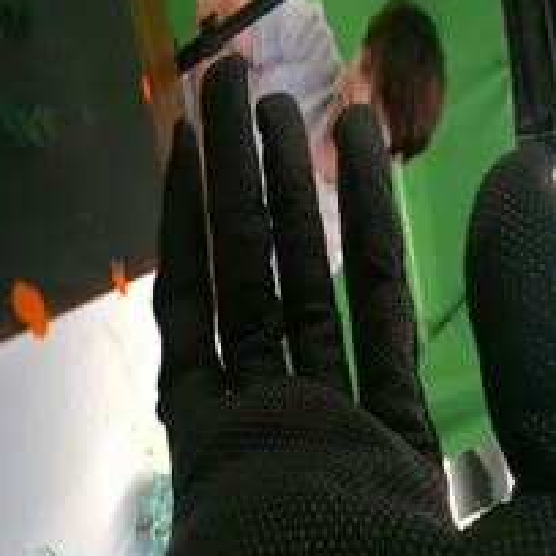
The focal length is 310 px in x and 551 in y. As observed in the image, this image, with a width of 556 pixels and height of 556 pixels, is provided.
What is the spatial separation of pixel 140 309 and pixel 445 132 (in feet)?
4.518

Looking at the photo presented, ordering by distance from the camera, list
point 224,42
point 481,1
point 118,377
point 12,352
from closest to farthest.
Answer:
point 12,352 < point 118,377 < point 224,42 < point 481,1

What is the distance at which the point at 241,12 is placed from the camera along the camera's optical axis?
47.3cm

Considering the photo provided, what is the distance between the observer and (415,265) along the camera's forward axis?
1.396 m

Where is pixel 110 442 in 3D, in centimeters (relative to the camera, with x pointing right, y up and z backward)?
(-12.7, -7.0, -23.5)

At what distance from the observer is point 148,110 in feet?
1.271

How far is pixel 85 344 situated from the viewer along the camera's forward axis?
0.228 metres

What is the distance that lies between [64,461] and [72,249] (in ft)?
0.284

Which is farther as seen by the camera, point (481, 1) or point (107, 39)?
point (481, 1)

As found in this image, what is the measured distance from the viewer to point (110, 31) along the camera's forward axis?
0.334 metres

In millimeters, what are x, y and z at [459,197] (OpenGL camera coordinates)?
(801, 200, -1331)

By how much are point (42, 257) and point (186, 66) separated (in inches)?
14.86

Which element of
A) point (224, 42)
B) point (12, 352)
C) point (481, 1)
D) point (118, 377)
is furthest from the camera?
point (481, 1)

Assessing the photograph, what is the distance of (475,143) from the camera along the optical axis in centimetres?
130.8

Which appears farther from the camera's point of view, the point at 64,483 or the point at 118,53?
the point at 118,53

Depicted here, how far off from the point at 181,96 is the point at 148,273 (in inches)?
10.06

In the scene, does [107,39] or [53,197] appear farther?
[107,39]

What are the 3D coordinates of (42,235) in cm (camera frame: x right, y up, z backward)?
(-15.7, 1.6, -20.8)

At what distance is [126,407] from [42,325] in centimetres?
7.9

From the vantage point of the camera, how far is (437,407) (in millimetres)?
1559

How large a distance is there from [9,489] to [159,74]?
360 millimetres

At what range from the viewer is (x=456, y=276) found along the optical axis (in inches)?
52.75

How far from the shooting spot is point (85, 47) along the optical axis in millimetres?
288
